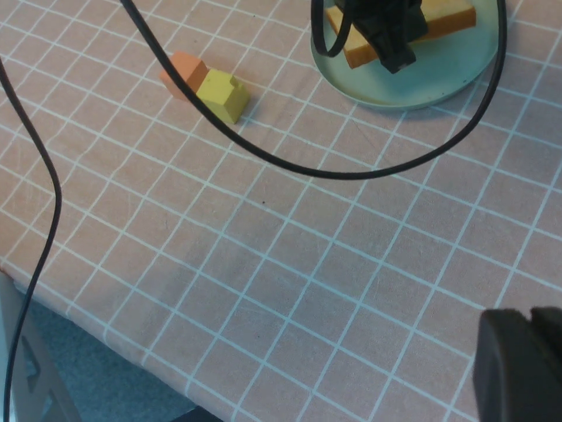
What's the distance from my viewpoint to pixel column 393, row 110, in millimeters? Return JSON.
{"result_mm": 492}
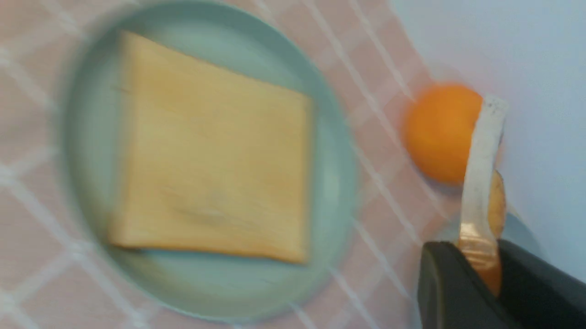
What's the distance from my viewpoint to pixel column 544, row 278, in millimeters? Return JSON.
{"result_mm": 88}
